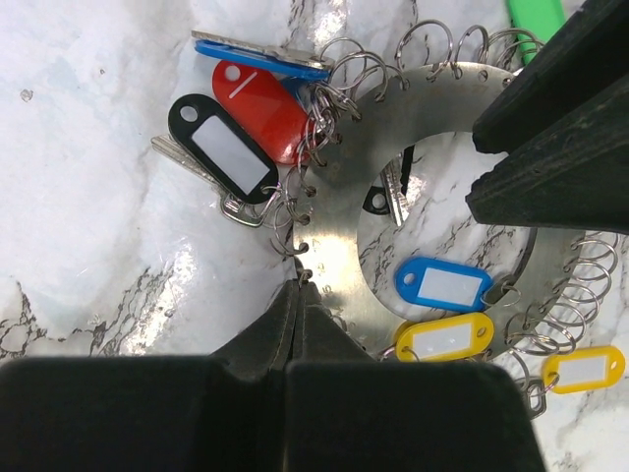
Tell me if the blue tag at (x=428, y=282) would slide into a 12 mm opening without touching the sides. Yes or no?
no

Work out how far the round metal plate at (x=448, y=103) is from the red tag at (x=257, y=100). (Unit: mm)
I'd say 77 mm.

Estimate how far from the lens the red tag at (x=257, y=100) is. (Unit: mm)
It's roughly 148 mm from the lens.

